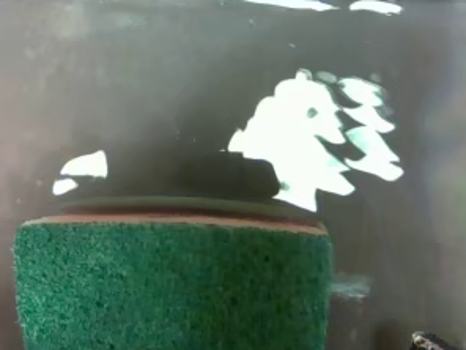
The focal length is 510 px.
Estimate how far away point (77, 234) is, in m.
0.086
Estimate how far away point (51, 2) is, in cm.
11.6
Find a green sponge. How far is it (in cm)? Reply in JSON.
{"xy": [170, 305], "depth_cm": 8.3}
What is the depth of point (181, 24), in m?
0.114
